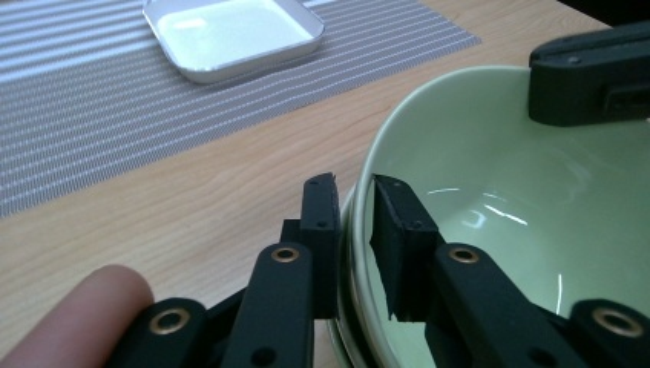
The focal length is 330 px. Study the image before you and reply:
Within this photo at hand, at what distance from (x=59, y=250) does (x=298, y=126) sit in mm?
177

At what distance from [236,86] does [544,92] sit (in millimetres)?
246

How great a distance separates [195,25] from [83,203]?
22.4cm

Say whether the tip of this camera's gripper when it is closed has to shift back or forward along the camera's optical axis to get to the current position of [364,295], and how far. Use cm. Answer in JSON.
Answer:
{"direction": "back", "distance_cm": 3.4}

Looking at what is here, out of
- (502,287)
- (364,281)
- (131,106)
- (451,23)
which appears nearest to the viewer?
(502,287)

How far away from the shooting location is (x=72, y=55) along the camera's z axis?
1.017ft

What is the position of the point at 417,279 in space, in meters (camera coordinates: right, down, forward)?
(0.022, 0.022, 0.077)

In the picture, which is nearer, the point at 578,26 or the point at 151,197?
the point at 151,197

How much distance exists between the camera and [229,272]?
19.4 cm

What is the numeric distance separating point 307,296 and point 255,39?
33.4 cm

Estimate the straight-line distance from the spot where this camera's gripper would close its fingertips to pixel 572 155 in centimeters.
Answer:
11.9

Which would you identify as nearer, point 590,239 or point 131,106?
point 590,239

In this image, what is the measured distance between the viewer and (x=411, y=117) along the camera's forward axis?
13.2cm

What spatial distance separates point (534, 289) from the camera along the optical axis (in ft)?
0.542

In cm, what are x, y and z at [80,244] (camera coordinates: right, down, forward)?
(-14.8, 3.6, 19.9)

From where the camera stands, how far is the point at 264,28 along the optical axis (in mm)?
352

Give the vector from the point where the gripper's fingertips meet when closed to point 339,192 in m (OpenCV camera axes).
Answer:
(0.000, -0.002, 0.119)

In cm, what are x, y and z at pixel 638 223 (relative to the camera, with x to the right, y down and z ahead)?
(13.5, 1.7, 14.2)

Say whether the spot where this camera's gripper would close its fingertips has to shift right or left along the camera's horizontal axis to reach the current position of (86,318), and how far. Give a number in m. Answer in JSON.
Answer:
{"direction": "left", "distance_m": 0.047}

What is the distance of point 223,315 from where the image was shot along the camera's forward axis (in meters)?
0.066

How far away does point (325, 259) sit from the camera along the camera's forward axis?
7.6cm

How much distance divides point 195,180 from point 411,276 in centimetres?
19.2

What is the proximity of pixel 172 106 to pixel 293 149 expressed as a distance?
0.365 feet

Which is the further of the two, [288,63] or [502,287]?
[288,63]

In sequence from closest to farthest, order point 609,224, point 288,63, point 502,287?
point 502,287 → point 609,224 → point 288,63

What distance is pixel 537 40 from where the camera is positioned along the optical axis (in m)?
0.371

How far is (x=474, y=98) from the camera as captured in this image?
0.141 m
